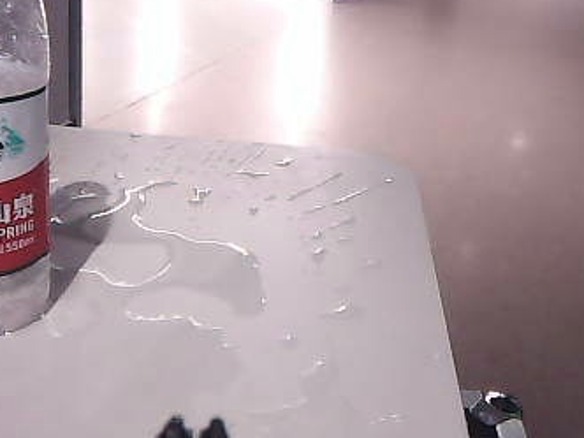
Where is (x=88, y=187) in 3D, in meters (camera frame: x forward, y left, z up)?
(0.589, 0.150, 0.023)

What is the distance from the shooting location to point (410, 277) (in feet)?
1.714

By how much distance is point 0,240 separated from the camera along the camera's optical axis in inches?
15.44

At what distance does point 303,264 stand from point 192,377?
13.6cm

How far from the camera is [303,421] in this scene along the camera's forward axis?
1.275 ft

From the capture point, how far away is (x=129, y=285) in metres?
0.477

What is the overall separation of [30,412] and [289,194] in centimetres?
29.1

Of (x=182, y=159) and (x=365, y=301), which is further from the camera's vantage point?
(x=182, y=159)

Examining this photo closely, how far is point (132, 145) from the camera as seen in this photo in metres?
0.672

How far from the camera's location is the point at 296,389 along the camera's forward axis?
0.408 metres

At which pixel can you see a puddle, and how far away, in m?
(201, 248), 0.526 m

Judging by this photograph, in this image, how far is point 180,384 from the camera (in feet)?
1.321

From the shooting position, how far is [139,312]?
454 mm

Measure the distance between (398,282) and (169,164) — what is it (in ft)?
0.736

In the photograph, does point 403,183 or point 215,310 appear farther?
point 403,183

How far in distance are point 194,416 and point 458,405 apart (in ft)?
0.432

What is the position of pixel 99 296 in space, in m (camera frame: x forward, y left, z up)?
(0.464, 0.111, -0.044)

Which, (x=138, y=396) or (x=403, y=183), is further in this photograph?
(x=403, y=183)
